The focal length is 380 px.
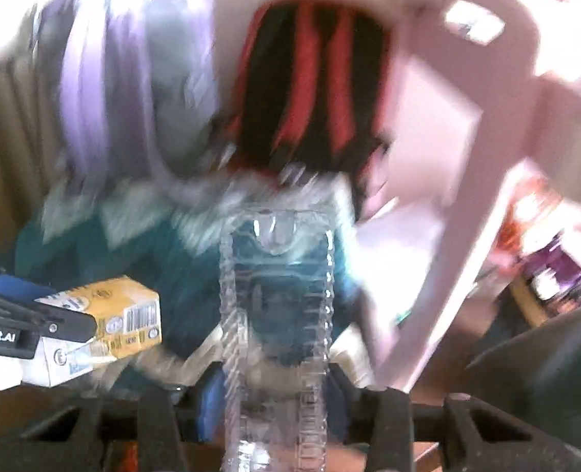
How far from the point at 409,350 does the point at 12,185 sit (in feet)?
3.348

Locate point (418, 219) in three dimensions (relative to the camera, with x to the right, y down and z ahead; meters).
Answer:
(0.288, -0.041, 0.830)

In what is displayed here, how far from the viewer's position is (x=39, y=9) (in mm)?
603

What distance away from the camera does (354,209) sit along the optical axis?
734 mm

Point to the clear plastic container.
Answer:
(276, 323)

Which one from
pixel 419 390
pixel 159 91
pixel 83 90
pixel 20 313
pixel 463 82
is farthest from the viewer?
pixel 419 390

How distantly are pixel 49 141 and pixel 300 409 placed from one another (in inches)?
35.54

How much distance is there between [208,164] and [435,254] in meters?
0.450

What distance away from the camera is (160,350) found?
0.462m

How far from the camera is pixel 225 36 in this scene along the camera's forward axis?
66.4 centimetres

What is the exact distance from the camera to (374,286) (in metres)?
0.678

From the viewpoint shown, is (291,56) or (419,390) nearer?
(291,56)

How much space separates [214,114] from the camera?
64.9 centimetres

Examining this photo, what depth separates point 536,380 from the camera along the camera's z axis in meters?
0.305

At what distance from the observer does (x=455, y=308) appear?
0.410 metres

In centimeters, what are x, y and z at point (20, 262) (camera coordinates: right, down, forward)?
(-45.7, 3.2, 52.9)
